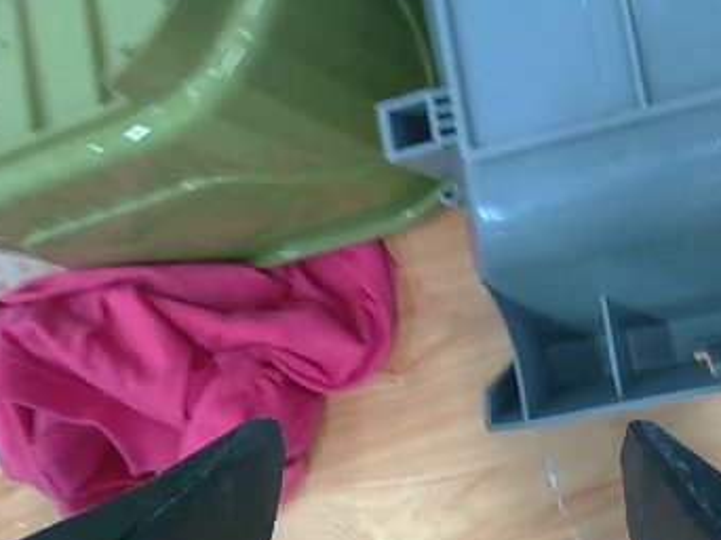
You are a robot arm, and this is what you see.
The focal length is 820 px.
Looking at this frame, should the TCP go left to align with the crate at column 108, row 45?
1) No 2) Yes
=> 2
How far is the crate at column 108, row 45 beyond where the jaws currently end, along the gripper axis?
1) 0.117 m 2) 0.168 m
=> 2
